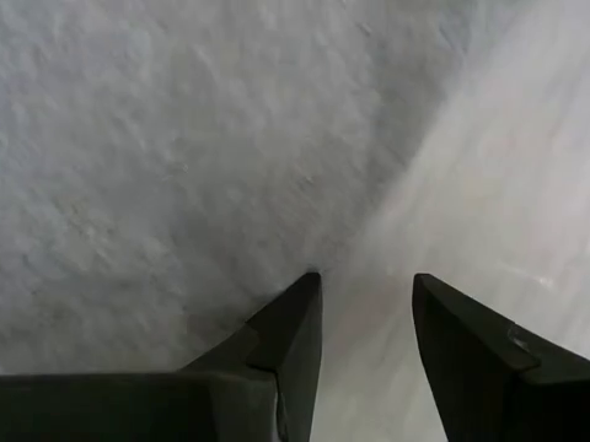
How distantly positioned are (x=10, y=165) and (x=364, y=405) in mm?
115

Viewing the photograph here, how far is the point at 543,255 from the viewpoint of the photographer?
0.114 meters

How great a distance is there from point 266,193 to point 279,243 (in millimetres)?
14

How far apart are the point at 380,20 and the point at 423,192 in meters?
0.051

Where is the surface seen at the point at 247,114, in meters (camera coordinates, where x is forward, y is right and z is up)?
(0.112, -0.013, 0.029)

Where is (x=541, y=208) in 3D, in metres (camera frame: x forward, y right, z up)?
(0.114, 0.075, 0.004)

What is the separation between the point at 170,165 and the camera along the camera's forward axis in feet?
0.363

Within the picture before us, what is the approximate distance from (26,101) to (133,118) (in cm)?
2.7

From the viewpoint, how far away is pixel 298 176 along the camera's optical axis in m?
0.112

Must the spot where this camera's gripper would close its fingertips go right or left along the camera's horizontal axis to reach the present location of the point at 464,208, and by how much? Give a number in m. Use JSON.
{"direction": "right", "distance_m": 0.030}

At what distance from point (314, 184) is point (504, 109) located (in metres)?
0.062

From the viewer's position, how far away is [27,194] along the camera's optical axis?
0.357 ft

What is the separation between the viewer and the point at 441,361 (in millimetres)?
81

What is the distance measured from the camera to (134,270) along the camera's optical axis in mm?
110

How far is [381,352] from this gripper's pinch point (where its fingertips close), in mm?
19

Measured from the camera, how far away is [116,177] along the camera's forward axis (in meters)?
0.110

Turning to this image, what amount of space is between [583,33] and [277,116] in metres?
0.098

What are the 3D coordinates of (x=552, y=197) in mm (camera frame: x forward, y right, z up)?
(115, 79, 7)

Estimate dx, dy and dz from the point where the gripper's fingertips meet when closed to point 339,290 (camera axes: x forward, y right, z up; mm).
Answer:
(4, -7, 0)

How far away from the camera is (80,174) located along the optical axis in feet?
0.360

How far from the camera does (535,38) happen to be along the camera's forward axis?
115 millimetres
